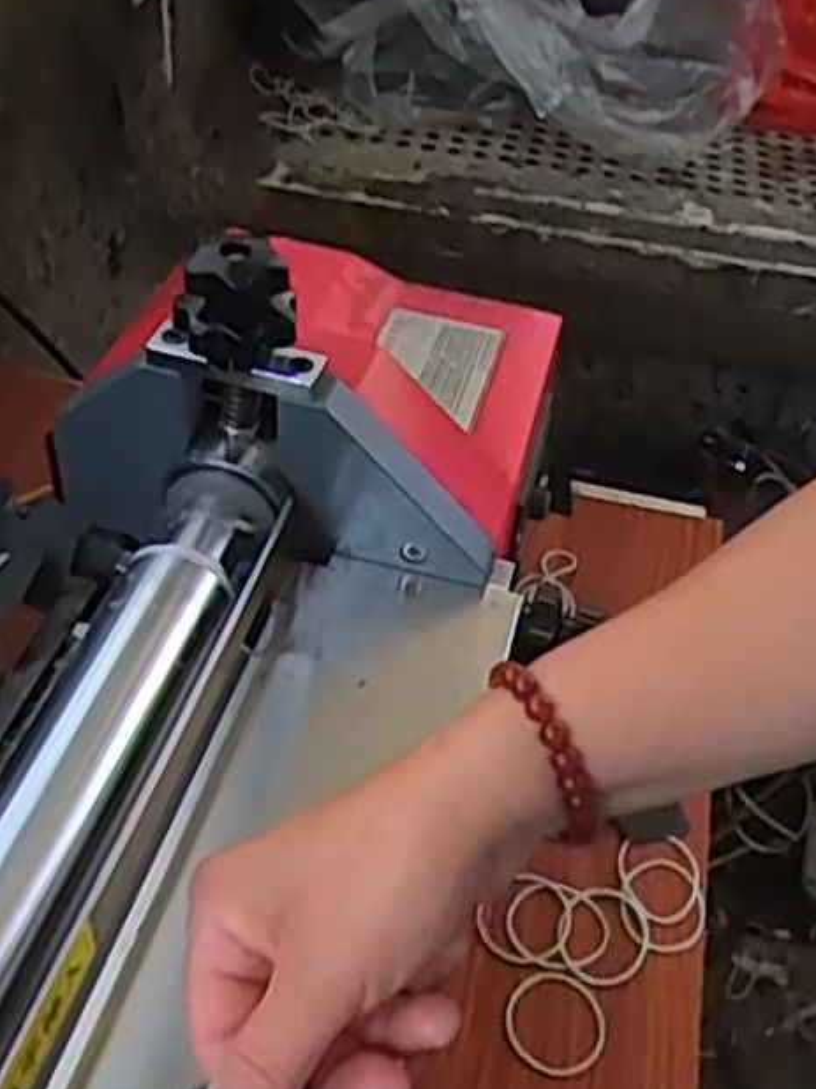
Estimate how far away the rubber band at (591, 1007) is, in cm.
56.9
